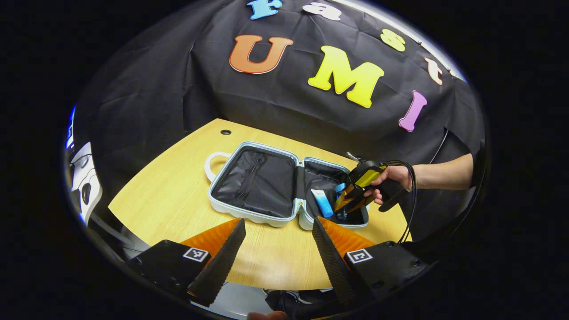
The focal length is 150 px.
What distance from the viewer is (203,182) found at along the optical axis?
13.78 inches

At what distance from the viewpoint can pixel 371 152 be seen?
73.0cm

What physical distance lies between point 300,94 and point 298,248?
67.6 centimetres

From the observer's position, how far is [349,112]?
613mm

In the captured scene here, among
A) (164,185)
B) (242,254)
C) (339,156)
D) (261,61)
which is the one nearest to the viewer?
(242,254)

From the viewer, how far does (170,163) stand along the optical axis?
34.4 cm

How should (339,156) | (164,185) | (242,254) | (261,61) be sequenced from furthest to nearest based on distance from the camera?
(339,156) → (261,61) → (164,185) → (242,254)

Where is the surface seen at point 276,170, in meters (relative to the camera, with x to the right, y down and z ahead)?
(-0.024, 0.033, 0.437)

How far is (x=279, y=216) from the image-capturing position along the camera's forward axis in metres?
0.29

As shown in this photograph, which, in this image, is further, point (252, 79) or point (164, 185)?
point (252, 79)

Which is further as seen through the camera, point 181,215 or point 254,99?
point 254,99

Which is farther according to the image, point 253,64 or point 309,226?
point 253,64

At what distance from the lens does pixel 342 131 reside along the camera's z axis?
679mm

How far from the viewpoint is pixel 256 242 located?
0.26 meters

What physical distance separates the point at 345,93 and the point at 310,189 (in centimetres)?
53.1

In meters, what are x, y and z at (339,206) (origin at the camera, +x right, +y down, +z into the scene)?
(0.162, 0.150, 0.367)

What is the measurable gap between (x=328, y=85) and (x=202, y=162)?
0.64m

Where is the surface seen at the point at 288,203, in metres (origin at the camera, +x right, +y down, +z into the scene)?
(0.011, 0.116, 0.330)

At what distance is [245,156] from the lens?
1.468ft

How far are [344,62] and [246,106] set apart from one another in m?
0.56

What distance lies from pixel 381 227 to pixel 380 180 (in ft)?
1.00

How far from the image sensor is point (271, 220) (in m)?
0.28

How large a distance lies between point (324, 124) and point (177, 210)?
2.348 feet
